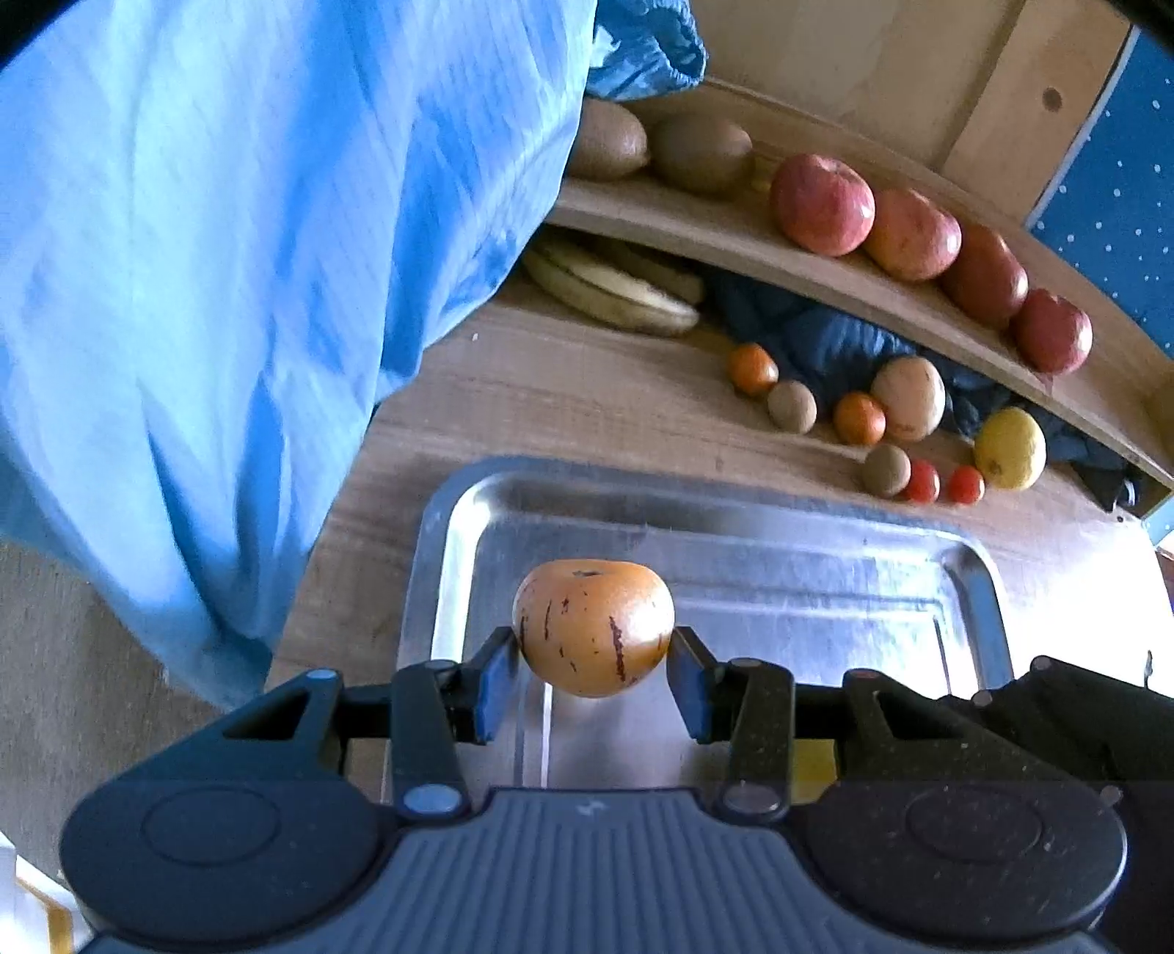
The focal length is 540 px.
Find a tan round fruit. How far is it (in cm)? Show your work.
Pixel: (593, 624)
Endpoints: (513, 628), (672, 628)
Span in pixels = 672 - 513 = 159 px
Actual span ≈ 4.1 cm
Distance from the camera = focal length × actual span / span in pixels = 540 × 4.1 / 159 = 13.9 cm
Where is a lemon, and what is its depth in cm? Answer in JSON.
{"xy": [1009, 445], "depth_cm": 27.8}
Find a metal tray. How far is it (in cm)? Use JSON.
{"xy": [817, 588], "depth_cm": 24.0}
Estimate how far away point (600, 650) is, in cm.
13.1
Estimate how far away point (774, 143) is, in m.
0.280
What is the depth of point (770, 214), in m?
0.290
